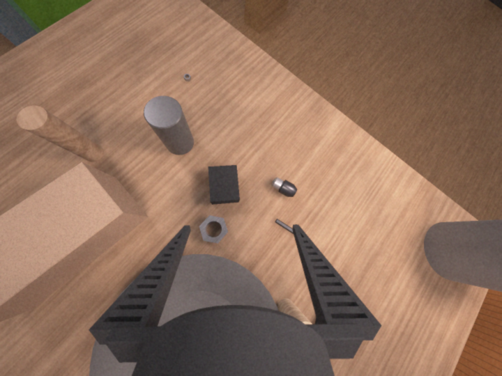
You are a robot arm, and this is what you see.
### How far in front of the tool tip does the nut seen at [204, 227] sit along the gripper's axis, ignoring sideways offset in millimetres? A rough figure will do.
Looks like 74 mm.

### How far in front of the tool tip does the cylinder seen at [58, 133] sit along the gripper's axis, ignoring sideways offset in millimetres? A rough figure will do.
Looks like 87 mm.

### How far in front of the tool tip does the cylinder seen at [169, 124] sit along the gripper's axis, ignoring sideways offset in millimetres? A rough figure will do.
Looks like 97 mm.

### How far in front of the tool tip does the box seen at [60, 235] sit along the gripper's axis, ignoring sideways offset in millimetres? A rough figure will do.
Looks like 24 mm.

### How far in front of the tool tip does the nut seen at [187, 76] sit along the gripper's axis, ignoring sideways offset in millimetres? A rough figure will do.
Looks like 237 mm.

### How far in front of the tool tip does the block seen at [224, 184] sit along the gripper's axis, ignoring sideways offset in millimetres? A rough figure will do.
Looks like 104 mm.

